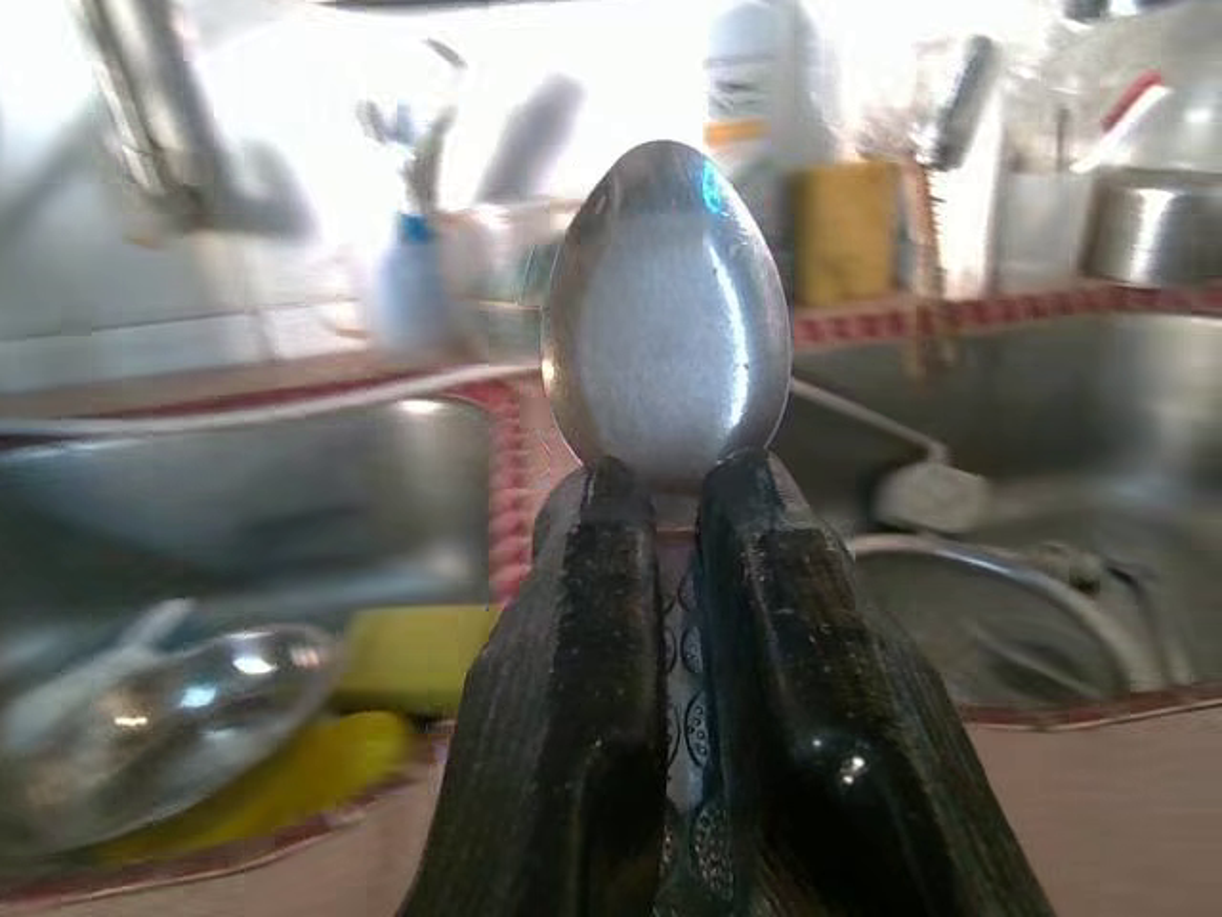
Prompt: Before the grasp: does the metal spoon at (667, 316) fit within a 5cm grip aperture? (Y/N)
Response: Y

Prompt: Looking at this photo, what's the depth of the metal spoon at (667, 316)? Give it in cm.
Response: 10.7cm

